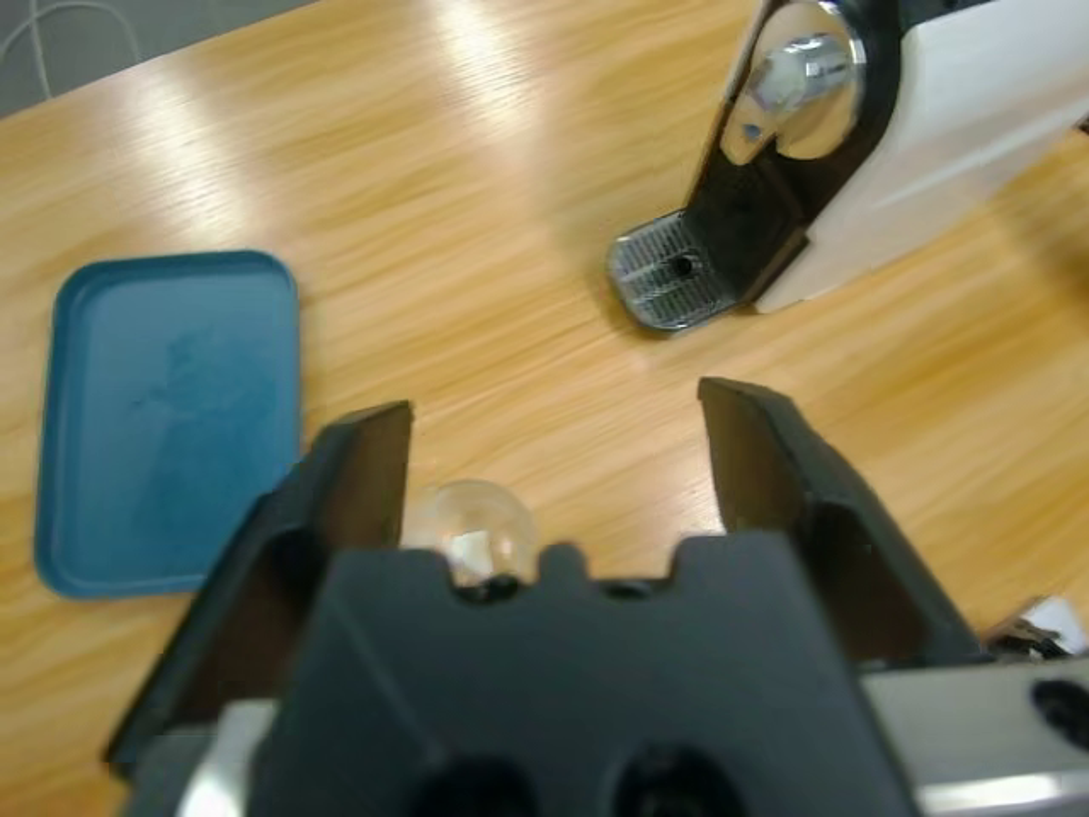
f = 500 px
Which way along the image's horizontal axis does the coffee machine at x=875, y=118 need to go to meet the blue tray at x=172, y=392? Reply with left or right.
left

Would the blue tray at x=172, y=392 be narrow enough to fit between fingers spread 10 in apart? Return a boolean.
true

If someone dragged the coffee machine at x=875, y=118 to the blue tray at x=172, y=392, would that drag bring the object closer to the camera or farther from it?
farther

The coffee machine at x=875, y=118 won't move. To reach it, does the blue tray at x=172, y=392 go up or down in the image?
up

